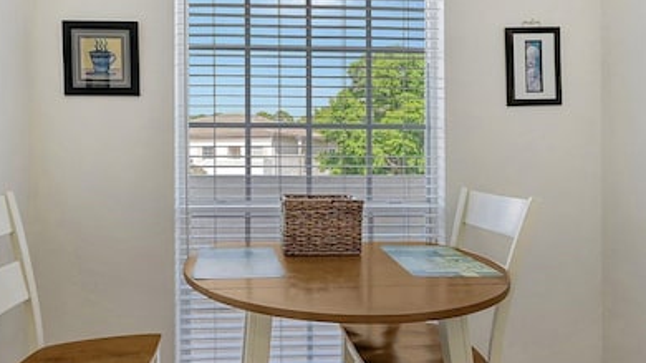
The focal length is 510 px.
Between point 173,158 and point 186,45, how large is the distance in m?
0.50

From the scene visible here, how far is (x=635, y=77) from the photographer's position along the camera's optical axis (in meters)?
2.20

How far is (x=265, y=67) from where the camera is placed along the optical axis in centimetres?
230

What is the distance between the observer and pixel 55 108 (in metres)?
2.13

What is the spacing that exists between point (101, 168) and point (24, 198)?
0.33m

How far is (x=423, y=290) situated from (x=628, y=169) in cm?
142

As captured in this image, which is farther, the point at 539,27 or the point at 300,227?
the point at 539,27

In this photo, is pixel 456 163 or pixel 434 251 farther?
pixel 456 163

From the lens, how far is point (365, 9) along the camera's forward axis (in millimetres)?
2345

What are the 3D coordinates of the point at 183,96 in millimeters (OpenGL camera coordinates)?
(-627, 377, -2235)

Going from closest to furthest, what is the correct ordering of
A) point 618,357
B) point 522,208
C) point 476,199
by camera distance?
point 522,208 → point 476,199 → point 618,357

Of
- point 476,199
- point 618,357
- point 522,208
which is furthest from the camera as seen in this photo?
point 618,357

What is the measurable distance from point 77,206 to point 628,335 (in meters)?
2.42

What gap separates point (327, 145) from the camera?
2366mm

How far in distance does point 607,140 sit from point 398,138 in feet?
3.05

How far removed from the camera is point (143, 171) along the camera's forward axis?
2183 mm

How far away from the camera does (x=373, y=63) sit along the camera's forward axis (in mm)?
2372

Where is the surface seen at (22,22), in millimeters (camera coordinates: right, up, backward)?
(-1237, 653, -2011)

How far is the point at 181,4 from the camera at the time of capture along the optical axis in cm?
221

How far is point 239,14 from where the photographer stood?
7.40 ft

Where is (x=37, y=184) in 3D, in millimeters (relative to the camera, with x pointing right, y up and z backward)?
(-1228, -13, -2129)

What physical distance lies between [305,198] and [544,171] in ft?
3.98

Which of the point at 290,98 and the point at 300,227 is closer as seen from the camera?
the point at 300,227
